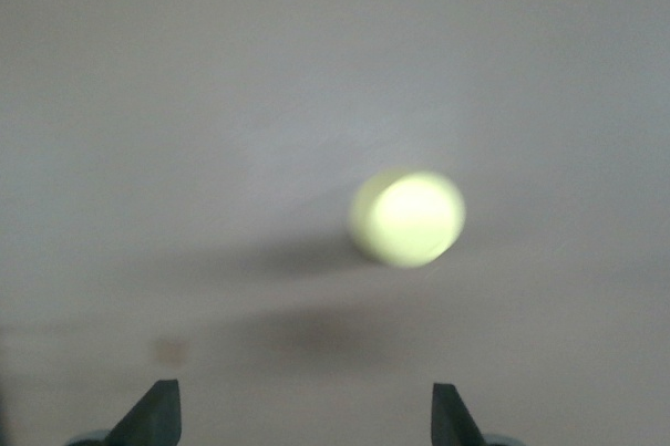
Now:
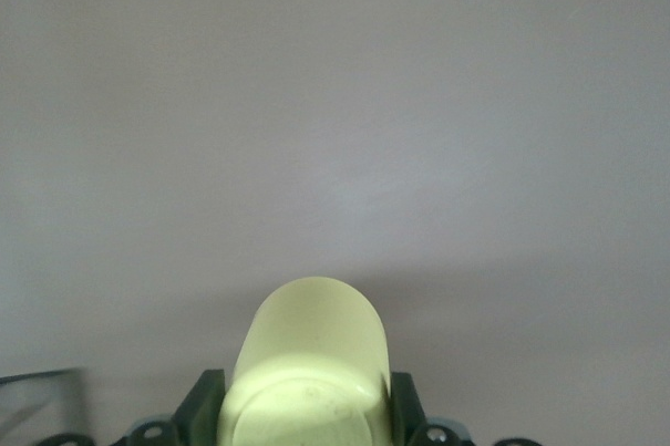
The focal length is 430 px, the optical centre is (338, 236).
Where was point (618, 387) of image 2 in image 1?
[511, 327]
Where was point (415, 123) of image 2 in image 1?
[330, 71]
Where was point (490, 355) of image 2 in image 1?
[397, 299]
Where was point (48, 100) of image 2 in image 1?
out of view
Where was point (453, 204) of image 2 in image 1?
[366, 154]
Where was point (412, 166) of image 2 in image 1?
[326, 115]
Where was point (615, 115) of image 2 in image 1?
[522, 71]
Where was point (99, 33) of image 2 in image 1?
out of view
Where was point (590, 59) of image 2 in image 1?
[502, 13]
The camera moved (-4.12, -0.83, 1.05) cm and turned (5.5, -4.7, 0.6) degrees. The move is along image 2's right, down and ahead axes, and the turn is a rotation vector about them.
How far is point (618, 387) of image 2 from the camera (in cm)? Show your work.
In image 1: (511, 327)
Lens distortion: small
Without the rotation = (511, 327) rotated by (-5.5, 4.7, -0.6) degrees = (560, 373)
Parallax in x = 560 − 618 = -58 px
Pixels from centre = 560 − 338 = 222 px
Depth = (focal length × move right − pixels from centre × move ahead) ÷ parallax = (430 × (-4.12) − 222 × 1.05) ÷ (-58) = (-1771.6 − 233.1) ÷ (-58) = -2004.7 ÷ (-58) = 34.6 cm
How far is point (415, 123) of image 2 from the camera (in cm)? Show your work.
In image 1: (330, 71)
Lens distortion: small
Without the rotation = (330, 71) rotated by (-5.5, 4.7, -0.6) degrees = (364, 117)
Parallax in x = 364 − 415 = -51 px
Pixels from centre = 364 − 338 = 26 px
Depth = (focal length × move right − pixels from centre × move ahead) ÷ parallax = (430 × (-4.12) − 26 × 1.05) ÷ (-51) = (-1771.6 − 27.3) ÷ (-51) = -1798.9 ÷ (-51) = 35.3 cm
